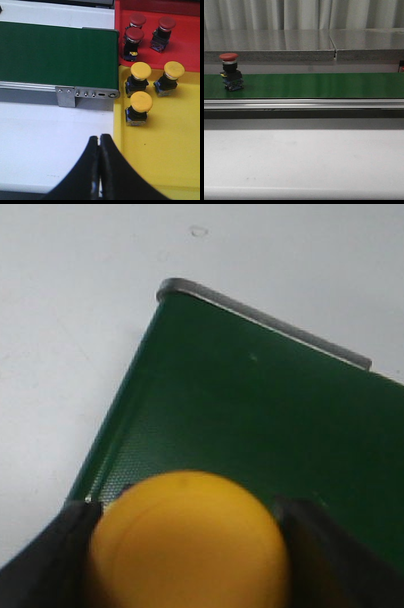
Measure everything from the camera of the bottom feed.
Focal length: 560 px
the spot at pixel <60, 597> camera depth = 9.0 centimeters
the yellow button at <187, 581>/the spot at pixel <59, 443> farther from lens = the spot at pixel <59, 443>
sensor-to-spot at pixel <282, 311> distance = 28.3 centimeters
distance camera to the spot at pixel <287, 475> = 18.9 centimeters
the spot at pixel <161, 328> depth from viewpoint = 19.8 centimeters
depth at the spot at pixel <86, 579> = 10.3 centimeters
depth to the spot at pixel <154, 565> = 10.1 centimeters
